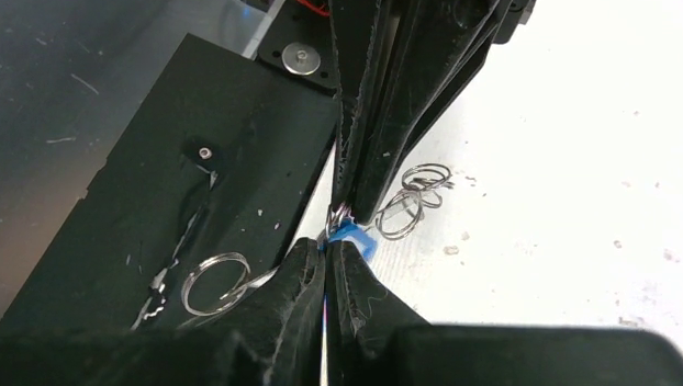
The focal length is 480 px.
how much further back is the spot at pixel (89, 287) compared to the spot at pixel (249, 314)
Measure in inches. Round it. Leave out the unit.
8
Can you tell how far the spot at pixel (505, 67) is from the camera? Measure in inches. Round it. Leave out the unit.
17
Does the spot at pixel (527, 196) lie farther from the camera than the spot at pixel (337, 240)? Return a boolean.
True
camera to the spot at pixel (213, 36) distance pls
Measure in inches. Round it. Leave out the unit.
15
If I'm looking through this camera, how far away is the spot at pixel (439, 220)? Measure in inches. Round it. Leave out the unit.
14
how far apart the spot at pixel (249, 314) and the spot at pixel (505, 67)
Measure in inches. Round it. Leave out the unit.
16
